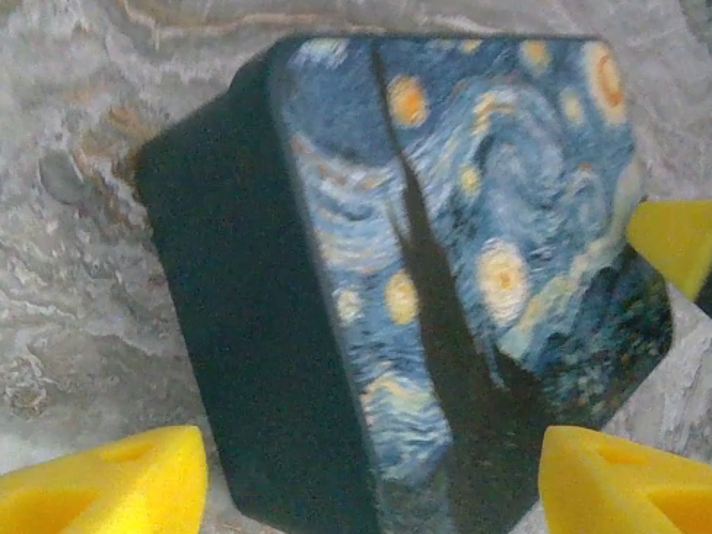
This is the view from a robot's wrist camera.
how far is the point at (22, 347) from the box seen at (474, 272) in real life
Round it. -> 12 centimetres
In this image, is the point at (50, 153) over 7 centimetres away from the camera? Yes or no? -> yes
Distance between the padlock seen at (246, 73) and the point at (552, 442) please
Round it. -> can't see any padlock
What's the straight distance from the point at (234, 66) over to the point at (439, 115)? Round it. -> 9 centimetres
